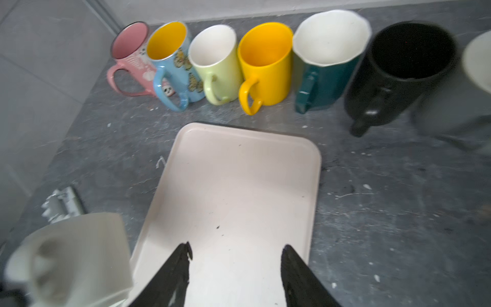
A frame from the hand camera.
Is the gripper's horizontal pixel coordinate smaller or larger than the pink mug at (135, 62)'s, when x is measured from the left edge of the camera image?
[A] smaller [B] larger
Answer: B
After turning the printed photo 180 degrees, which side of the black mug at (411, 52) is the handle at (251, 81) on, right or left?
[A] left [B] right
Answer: B
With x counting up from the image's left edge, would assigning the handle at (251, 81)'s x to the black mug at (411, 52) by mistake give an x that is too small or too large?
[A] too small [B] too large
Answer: A
